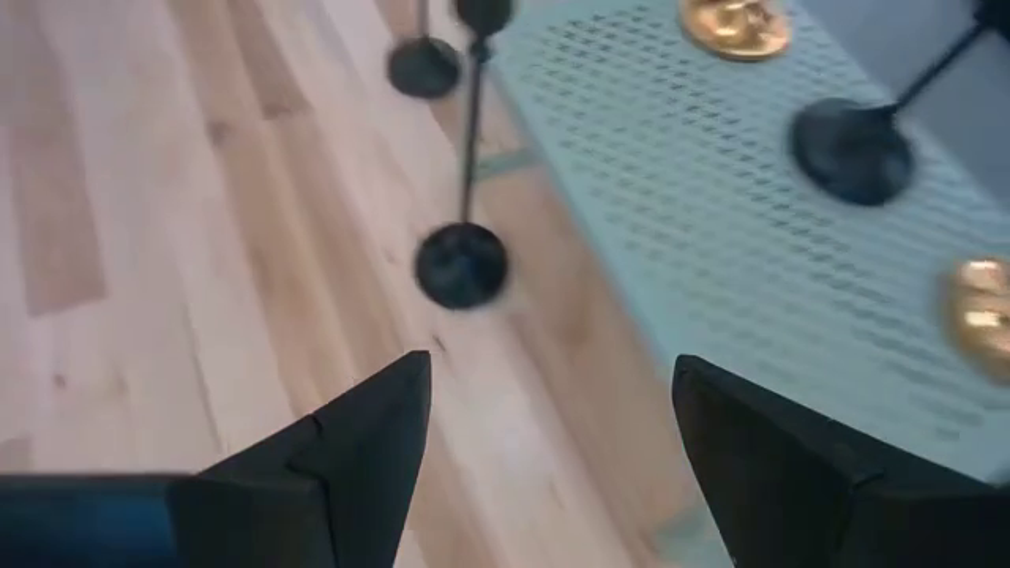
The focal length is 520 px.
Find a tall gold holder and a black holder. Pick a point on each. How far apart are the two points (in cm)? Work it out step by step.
Tall gold holder: at (737, 29), depth ≈ 29.8 cm
Black holder: at (422, 70), depth ≈ 43.7 cm
Gap across the image ≈ 20.9 cm
Depth gap = 43.7 − 29.8 = 13.9 cm
Total distance = √(gap across the image² + depth gap²) = √(20.9² + 13.9²) = 25.1 cm
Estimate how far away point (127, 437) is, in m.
0.300
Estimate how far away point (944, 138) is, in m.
0.288
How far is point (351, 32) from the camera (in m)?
0.464
